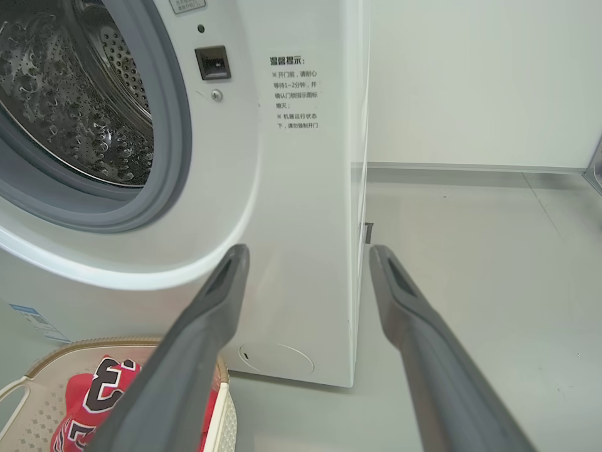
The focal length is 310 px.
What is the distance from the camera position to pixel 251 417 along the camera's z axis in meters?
0.440

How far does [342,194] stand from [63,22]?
588 millimetres

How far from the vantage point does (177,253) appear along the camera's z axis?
0.337 meters

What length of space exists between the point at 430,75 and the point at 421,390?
789mm

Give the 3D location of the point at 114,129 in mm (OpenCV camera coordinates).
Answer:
(-346, -180, 559)

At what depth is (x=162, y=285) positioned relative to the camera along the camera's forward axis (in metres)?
0.350

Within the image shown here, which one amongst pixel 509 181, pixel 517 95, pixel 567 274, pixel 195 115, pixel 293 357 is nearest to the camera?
pixel 195 115

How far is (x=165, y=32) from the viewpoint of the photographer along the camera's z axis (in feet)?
0.642

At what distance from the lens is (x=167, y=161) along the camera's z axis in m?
0.254

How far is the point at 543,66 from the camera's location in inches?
25.54

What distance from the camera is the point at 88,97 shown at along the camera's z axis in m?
0.532

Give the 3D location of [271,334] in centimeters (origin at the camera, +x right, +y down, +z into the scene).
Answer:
(-3.7, 13.2, 37.8)

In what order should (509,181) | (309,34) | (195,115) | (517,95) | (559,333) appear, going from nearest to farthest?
(309,34) → (195,115) → (559,333) → (517,95) → (509,181)

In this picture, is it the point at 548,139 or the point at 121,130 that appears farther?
the point at 548,139

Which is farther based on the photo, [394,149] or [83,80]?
[394,149]

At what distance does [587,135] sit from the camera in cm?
72.0

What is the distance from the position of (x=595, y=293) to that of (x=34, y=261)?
35.52 inches

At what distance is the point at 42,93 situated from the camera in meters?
0.446

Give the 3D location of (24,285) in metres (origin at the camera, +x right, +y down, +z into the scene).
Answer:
(-0.399, 0.086, 0.425)

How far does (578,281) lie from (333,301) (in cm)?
56.6

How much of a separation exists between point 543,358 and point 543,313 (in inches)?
3.72

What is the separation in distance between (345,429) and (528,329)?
0.352m

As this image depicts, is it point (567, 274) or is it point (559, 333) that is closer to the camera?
point (559, 333)
